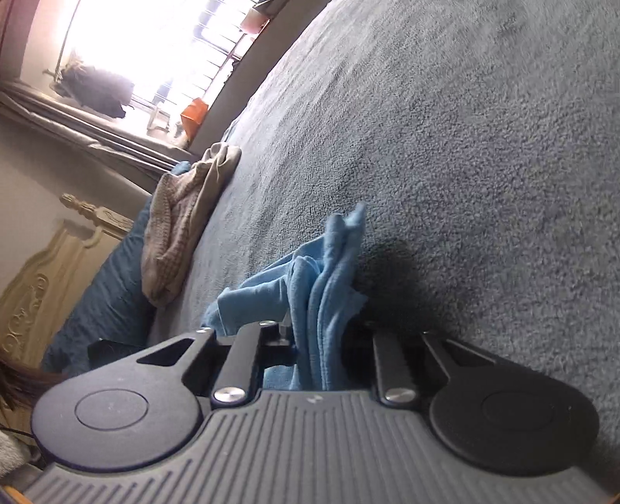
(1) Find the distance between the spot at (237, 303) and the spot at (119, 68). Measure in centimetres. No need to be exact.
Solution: About 280 cm, straight-line.
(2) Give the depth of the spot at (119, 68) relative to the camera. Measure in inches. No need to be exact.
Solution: About 69 in.
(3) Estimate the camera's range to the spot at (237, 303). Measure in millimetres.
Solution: The camera is 167 mm from the spot at (237, 303).
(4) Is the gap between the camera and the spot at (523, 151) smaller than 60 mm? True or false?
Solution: False.
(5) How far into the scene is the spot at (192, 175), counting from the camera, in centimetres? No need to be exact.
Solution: The camera is 64 cm from the spot at (192, 175).
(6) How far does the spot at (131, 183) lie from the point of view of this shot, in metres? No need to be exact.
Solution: About 1.67 m.
